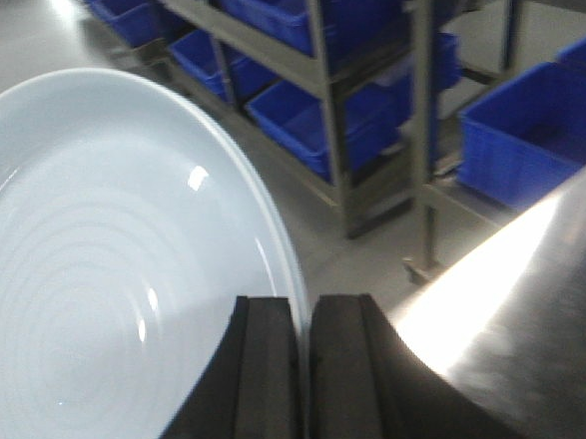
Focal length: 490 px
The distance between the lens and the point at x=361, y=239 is 157.3cm.
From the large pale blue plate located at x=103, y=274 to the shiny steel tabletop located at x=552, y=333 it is 24.1cm.
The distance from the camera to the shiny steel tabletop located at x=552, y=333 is 27.8cm.
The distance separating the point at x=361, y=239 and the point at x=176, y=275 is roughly 144.1cm.
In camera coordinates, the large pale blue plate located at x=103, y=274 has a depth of 16.3cm.
